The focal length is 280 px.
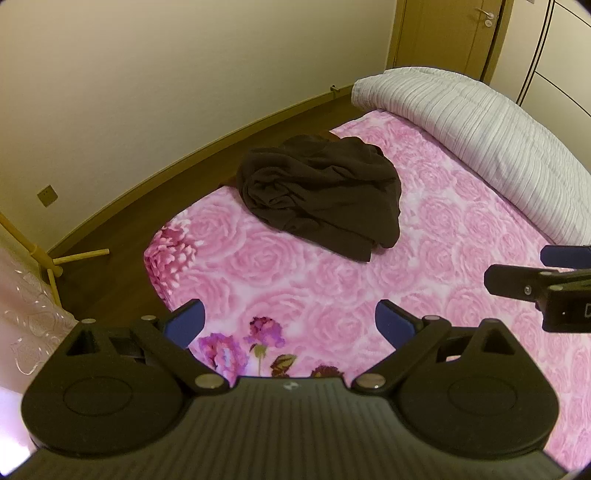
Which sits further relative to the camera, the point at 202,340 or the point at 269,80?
the point at 269,80

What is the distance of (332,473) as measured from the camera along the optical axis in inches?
1.47

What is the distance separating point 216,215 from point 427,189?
0.373 m

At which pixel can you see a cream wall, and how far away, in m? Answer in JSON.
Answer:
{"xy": [184, 74], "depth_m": 0.990}

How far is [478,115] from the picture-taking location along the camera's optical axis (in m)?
0.441

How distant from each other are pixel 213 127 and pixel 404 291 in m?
1.263

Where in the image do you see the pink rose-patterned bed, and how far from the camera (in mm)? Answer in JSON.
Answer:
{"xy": [461, 236], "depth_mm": 424}

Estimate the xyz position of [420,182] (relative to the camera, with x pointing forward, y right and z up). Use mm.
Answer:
(465, 236, 102)

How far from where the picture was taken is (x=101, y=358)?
2.43 inches

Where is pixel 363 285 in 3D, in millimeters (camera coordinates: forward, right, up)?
(390, 103, -69)

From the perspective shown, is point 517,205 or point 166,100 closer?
point 517,205

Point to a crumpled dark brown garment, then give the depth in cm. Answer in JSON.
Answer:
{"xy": [325, 192], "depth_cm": 40.2}

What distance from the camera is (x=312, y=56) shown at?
1374 millimetres

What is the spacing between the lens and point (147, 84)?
2.928 feet

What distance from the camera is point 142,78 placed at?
0.857 m

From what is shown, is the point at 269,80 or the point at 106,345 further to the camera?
the point at 269,80

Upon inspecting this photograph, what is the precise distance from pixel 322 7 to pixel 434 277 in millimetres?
1544

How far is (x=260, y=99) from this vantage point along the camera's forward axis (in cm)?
138.0

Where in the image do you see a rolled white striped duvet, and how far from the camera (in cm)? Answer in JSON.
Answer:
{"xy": [480, 129], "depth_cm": 43.5}

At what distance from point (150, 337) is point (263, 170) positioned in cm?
34.4

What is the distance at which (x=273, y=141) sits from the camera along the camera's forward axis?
4.841 feet
